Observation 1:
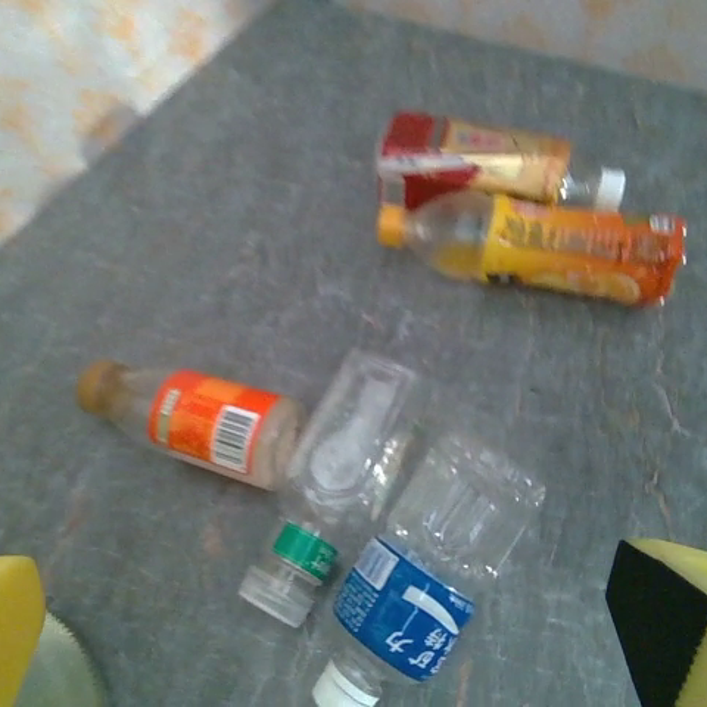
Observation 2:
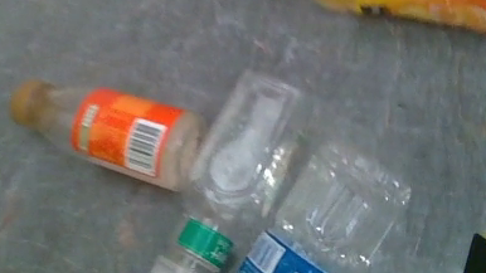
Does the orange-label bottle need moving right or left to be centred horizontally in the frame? right
